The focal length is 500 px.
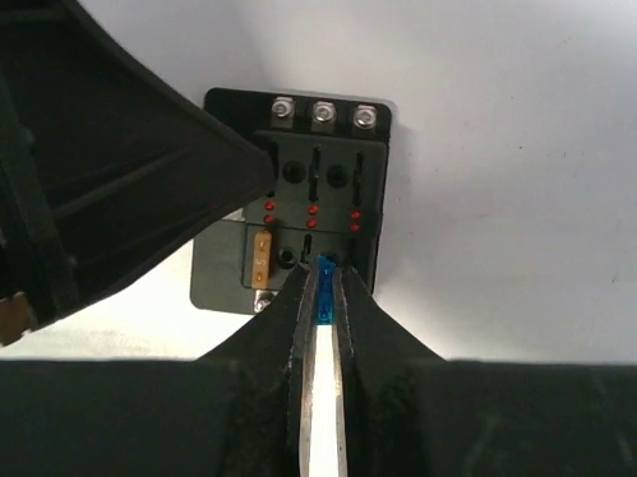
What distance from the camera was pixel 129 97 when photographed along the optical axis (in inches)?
4.71

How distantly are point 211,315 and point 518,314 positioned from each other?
121 mm

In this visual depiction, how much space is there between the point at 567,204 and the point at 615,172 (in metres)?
0.021

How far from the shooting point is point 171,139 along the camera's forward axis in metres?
0.132

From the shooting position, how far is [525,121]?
183 mm

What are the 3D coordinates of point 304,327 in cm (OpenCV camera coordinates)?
(-0.3, 1.8, 10.5)

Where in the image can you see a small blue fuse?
[327, 286]

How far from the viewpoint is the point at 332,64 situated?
0.184 meters

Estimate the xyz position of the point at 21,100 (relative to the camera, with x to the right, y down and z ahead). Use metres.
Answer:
(-0.060, -0.028, 0.101)

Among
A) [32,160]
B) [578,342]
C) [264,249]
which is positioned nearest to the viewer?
[32,160]

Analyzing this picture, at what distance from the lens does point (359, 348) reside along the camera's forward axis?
0.280 ft

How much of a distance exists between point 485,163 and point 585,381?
165 millimetres

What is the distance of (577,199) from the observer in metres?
0.187

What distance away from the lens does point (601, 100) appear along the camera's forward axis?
0.180m

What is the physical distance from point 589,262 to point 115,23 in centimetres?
20.3

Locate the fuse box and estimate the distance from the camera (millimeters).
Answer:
(321,181), 174 millimeters

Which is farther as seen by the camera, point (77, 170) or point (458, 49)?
point (458, 49)

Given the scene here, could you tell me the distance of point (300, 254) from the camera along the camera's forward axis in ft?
0.581

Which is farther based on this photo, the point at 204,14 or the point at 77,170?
the point at 204,14
